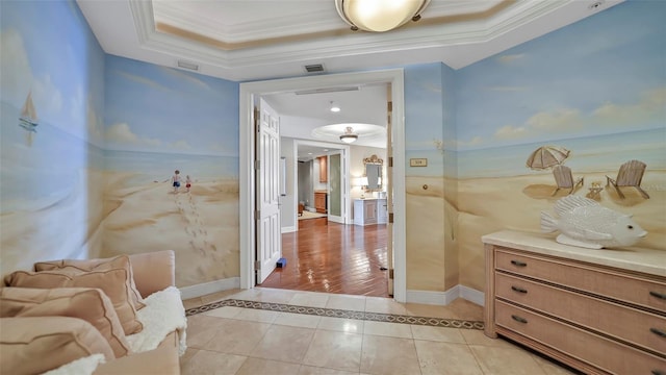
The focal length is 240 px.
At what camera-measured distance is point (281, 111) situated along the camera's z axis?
4.23m

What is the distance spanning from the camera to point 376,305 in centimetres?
255

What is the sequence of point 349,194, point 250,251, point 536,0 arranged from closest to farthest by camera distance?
point 536,0 < point 250,251 < point 349,194

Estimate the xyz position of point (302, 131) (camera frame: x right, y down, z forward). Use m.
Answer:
(-0.73, -1.32, 5.81)

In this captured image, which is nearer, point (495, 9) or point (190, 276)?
point (495, 9)

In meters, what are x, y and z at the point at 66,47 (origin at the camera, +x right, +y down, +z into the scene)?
(-1.85, -0.97, 1.69)

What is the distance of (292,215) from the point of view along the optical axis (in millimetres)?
6543

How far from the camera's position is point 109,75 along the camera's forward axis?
2406 millimetres

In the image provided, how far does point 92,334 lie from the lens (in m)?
0.93

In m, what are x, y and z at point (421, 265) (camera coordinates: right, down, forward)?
(0.94, 0.82, 2.58)

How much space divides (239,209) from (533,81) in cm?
326

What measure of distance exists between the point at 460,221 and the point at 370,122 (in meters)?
2.95

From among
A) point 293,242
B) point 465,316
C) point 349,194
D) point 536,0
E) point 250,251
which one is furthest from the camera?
point 349,194

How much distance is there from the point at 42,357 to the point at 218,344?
1308 mm

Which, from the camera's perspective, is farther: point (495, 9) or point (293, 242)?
point (293, 242)

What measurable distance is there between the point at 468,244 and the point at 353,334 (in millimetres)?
1576

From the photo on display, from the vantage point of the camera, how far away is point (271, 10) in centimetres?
228

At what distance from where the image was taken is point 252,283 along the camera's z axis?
2949 millimetres

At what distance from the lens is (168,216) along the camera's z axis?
8.70ft

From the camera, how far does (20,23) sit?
1.28 metres

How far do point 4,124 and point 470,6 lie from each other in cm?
322

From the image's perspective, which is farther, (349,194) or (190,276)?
(349,194)

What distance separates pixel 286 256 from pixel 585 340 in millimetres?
3684
